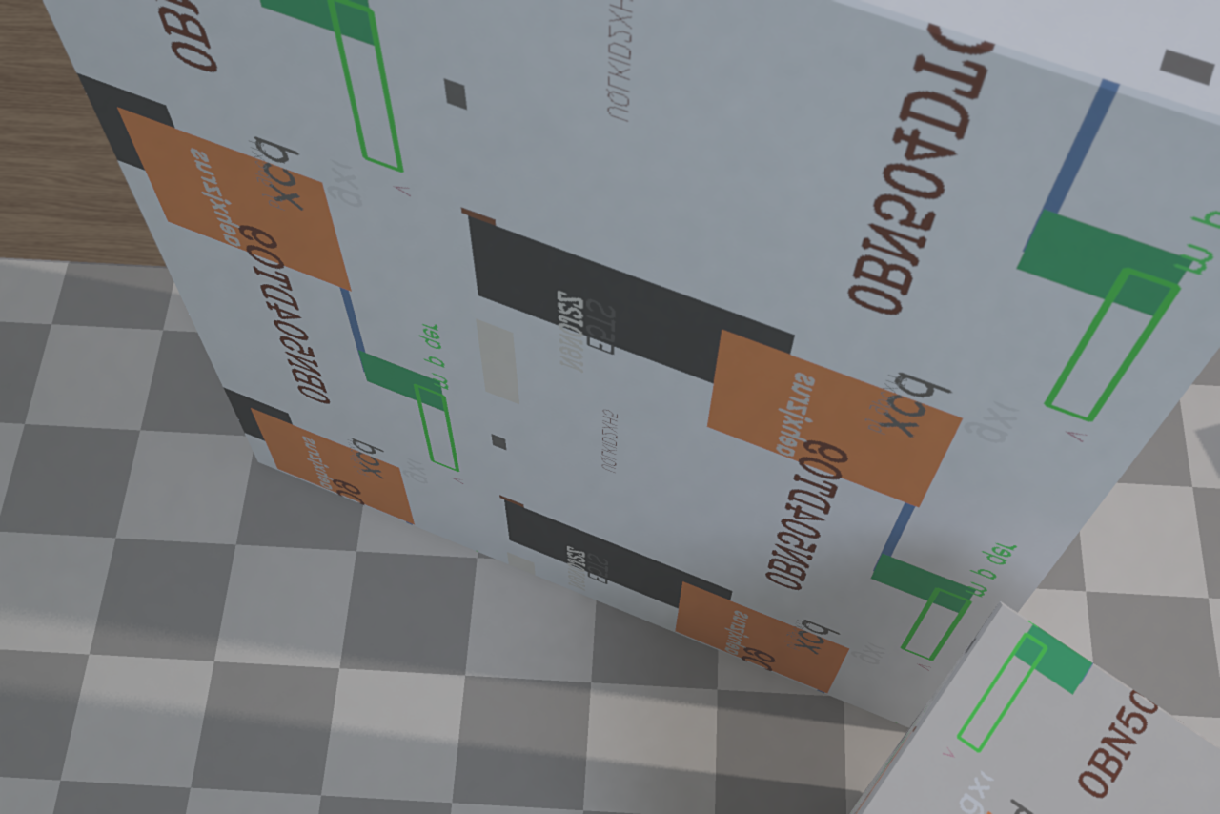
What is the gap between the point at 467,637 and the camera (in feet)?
1.467

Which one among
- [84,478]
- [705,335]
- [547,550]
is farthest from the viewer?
[84,478]

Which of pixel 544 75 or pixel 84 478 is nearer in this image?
pixel 544 75

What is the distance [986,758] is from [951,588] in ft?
0.254

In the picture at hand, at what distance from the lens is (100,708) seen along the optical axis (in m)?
0.435

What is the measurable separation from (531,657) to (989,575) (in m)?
0.163

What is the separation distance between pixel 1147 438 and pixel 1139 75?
85 millimetres

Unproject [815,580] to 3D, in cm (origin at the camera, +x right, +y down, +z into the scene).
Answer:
(5.2, 4.4, 37.2)

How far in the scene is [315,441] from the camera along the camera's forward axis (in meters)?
0.435

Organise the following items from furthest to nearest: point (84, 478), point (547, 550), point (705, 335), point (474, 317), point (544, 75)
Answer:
point (84, 478)
point (547, 550)
point (474, 317)
point (705, 335)
point (544, 75)

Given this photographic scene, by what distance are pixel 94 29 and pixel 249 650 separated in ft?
0.707

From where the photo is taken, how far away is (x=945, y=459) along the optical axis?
0.295m

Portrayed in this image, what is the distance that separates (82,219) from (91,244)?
0.101ft

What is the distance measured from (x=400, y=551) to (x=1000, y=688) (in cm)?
23.1

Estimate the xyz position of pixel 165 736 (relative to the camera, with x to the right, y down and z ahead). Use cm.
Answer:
(-13.1, 9.7, 43.2)

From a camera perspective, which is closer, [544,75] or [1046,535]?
[544,75]

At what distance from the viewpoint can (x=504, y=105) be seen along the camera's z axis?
0.254m

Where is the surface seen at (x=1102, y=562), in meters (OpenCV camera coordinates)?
(0.155, 0.049, 0.461)

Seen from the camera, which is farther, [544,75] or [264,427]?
[264,427]

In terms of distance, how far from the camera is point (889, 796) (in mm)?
267

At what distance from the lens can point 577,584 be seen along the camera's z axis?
0.447m

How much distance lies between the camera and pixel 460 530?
1.472 ft

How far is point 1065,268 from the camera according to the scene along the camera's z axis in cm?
23.0
